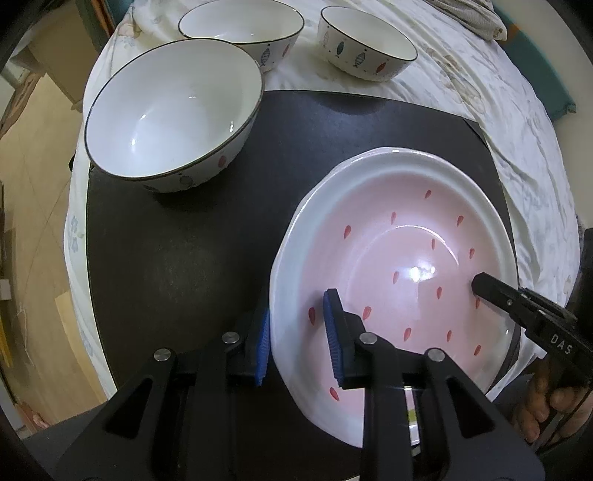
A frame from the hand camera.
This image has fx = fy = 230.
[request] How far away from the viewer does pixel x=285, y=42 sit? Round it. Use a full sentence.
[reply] The distance between the lens and pixel x=285, y=42 is 13 centimeters.
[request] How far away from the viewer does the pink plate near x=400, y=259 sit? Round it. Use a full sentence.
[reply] The distance between the lens and the pink plate near x=400, y=259 is 15 centimeters.
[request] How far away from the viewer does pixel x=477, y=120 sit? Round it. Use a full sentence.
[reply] The distance between the lens and pixel x=477, y=120 is 24 centimeters.
